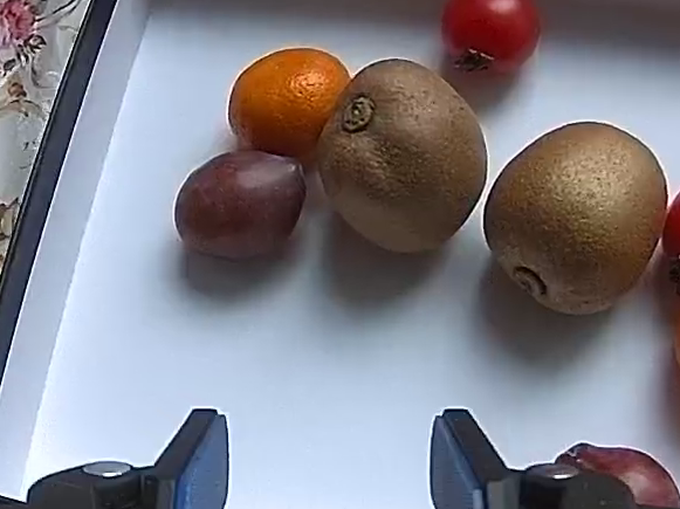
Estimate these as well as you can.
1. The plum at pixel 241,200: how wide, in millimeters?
38 millimeters
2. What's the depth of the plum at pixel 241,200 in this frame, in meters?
0.256 meters
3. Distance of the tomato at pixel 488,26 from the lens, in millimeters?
275 millimeters
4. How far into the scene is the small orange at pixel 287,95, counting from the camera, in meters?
0.263 meters
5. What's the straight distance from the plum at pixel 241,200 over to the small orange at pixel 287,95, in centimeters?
3.5 centimeters
